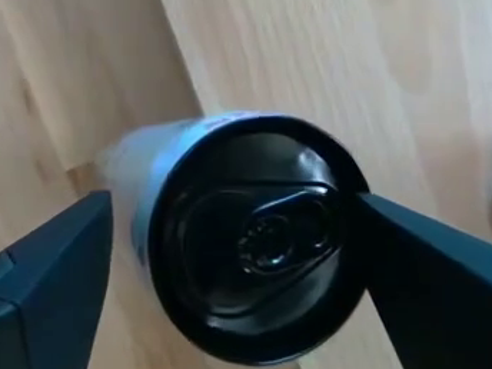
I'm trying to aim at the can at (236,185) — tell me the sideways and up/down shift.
left by 0.2 cm, then up by 1.1 cm
